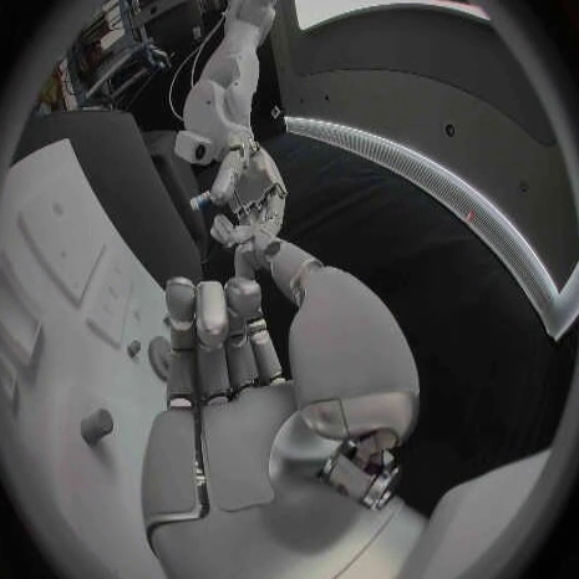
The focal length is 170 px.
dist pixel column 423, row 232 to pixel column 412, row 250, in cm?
about 19.1 cm

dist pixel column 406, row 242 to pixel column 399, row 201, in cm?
about 36.5 cm

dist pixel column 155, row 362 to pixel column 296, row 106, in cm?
about 293.8 cm

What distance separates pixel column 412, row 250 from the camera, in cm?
about 84.1 cm

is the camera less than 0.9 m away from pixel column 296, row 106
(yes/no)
no

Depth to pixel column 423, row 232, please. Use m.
about 0.875 m

